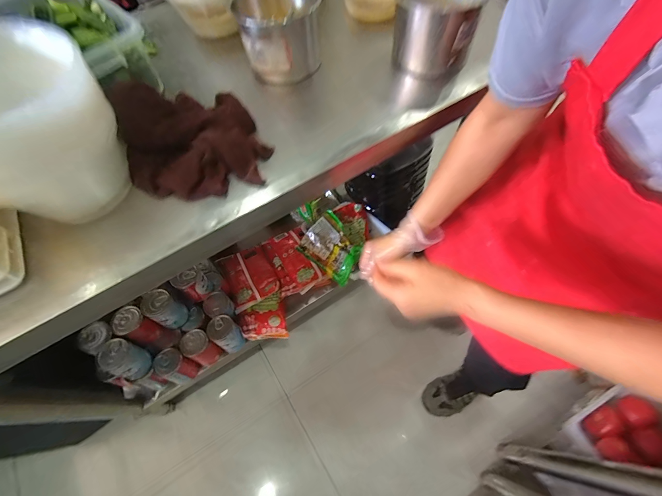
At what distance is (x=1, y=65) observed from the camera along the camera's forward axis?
339 millimetres

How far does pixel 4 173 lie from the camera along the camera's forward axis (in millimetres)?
269

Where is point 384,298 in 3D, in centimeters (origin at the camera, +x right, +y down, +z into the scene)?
(19.4, 18.6, 110.2)

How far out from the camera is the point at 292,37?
0.438m

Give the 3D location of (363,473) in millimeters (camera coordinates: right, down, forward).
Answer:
(96, 658, 884)

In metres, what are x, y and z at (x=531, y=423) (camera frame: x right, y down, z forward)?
(0.583, 0.512, 0.882)

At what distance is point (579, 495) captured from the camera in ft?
2.353

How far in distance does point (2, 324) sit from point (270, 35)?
47.8 cm

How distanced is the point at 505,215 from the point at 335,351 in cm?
74.3

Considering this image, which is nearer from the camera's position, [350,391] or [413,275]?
[413,275]

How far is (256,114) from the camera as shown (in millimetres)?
505

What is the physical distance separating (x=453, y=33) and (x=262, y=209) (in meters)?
0.360

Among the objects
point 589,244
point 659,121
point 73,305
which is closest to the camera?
point 659,121

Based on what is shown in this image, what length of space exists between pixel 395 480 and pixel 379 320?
1.515 feet

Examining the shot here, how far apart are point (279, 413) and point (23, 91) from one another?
0.961m

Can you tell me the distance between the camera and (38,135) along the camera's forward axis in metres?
0.270

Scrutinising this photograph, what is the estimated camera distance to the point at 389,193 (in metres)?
0.910

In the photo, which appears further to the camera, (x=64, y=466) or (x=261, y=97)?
(x=64, y=466)

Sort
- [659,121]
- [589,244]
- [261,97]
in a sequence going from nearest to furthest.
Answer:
[659,121], [589,244], [261,97]

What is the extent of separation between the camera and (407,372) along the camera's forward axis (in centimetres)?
100.2

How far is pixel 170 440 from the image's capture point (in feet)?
3.198

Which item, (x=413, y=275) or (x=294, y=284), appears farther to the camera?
(x=294, y=284)

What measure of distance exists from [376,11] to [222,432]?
1168 millimetres
